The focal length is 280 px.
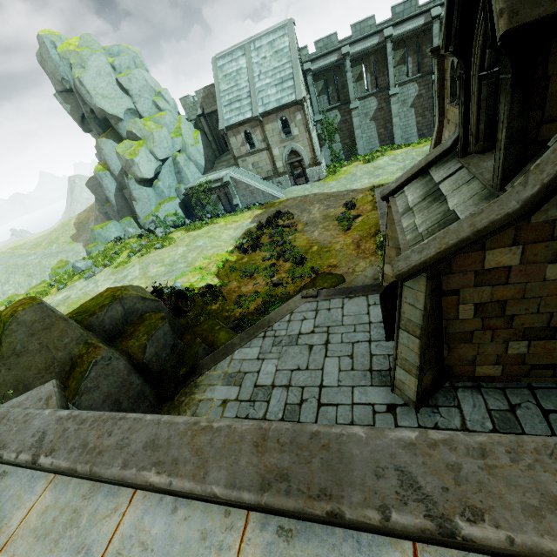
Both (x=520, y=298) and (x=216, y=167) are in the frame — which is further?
(x=216, y=167)

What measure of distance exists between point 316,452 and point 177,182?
3443 centimetres

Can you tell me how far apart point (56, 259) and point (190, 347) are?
5741cm

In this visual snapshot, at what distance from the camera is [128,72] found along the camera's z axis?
28.8 m

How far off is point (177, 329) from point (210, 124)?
2856cm

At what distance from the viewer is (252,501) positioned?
2.24 m

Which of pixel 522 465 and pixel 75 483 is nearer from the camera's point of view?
pixel 522 465

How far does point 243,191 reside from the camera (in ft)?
94.7

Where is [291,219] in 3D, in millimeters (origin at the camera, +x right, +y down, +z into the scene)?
(1114, -4852, 23000)

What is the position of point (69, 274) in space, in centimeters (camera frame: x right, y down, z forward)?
(-1953, -37, 2598)

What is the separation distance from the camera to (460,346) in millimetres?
6598

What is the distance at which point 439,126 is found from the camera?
14.9 meters

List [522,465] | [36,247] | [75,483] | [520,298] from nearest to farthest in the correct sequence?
[522,465] < [75,483] < [520,298] < [36,247]

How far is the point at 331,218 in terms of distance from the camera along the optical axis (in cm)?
2080

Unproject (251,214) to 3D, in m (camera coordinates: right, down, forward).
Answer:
(-2.61, -6.29, 27.41)

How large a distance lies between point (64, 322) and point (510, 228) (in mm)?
11730

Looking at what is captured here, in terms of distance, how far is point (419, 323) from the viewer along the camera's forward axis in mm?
6066

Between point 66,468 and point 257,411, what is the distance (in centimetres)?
611

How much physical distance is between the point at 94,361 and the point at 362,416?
805 centimetres

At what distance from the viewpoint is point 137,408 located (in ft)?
30.7

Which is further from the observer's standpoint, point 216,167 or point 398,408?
point 216,167

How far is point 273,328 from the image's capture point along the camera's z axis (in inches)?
449

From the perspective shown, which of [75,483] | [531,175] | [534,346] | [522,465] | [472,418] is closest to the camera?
[522,465]
